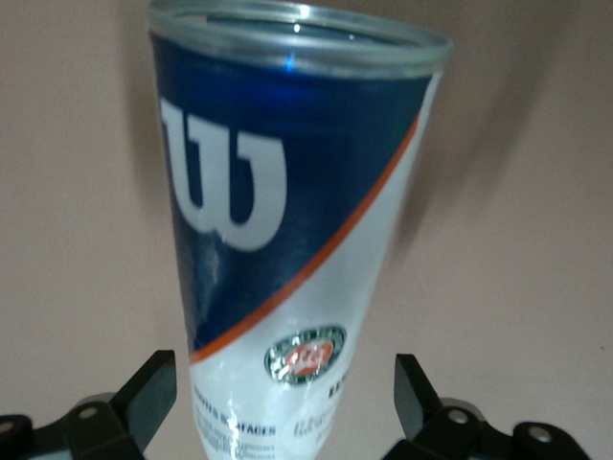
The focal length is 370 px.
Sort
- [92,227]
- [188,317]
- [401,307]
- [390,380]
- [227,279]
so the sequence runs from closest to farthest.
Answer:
[227,279]
[188,317]
[92,227]
[401,307]
[390,380]

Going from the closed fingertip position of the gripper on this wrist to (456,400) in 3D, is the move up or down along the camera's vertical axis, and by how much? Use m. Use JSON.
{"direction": "down", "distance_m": 0.056}

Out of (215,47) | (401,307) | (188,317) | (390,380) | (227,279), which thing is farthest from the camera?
(390,380)

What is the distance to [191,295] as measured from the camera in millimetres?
119

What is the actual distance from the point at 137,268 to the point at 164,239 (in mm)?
28

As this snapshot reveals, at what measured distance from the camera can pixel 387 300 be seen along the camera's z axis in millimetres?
210

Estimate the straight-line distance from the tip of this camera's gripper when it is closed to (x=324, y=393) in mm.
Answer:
27

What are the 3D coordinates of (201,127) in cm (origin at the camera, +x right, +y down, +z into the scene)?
(-2.5, -2.4, 8.5)

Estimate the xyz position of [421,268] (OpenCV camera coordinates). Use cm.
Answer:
(5.9, 1.8, 19.6)

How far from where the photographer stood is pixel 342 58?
7.8 centimetres

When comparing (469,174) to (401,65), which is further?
(469,174)

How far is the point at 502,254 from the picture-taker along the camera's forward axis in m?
0.189

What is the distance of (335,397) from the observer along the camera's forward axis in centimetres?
15.7

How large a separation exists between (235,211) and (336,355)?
0.067m

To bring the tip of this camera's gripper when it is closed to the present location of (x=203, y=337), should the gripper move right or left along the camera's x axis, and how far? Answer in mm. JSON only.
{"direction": "left", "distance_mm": 25}

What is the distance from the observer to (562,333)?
222 millimetres

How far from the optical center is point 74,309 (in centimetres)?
22.1

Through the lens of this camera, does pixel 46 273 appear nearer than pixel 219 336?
No

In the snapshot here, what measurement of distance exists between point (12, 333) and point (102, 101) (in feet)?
0.590

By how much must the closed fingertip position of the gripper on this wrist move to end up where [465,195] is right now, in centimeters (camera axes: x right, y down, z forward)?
(8.2, -8.0, 0.6)

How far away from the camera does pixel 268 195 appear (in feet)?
0.294

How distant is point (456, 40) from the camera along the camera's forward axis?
0.440ft

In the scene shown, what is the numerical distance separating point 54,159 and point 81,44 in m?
0.055

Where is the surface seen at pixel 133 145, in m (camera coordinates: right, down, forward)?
(-0.076, -0.039, 0.160)

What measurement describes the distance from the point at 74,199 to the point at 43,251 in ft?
0.141

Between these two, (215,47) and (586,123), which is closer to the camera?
(215,47)

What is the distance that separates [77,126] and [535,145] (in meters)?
0.195
